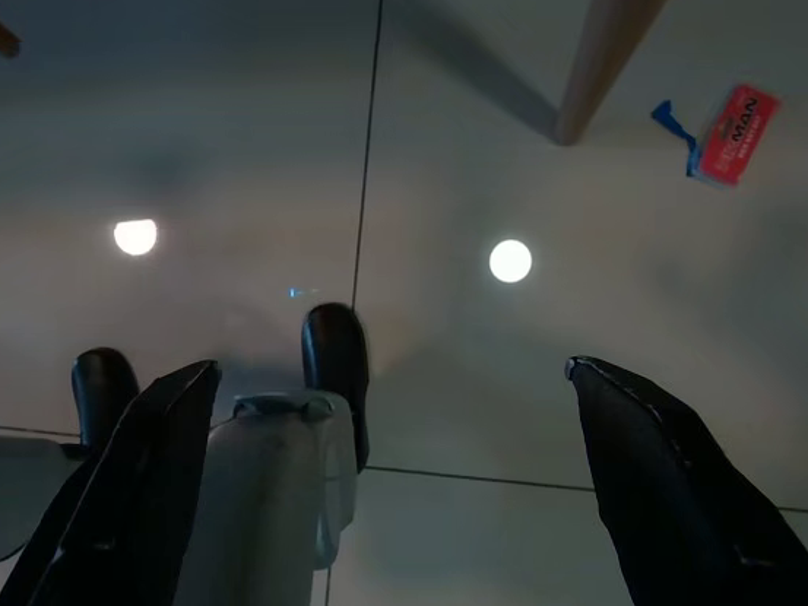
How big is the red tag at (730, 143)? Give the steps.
Physical size ≈ 9.8 cm
Opposite edges: (712, 178), (758, 91)
Size in pixels = √((758 - 712)² + (178 - 91)²) = 98 px
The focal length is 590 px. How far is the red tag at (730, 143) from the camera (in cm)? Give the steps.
Distance from the camera = focal length × physical size / size in pixels = 590 × 9.8 / 98 = 59.0 cm
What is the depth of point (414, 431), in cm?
66.3
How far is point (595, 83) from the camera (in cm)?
45.8
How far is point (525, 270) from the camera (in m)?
0.639
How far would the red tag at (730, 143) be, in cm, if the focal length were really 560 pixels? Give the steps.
Distance from the camera = focal length × physical size / size in pixels = 560 × 9.8 / 98 = 56.0 cm
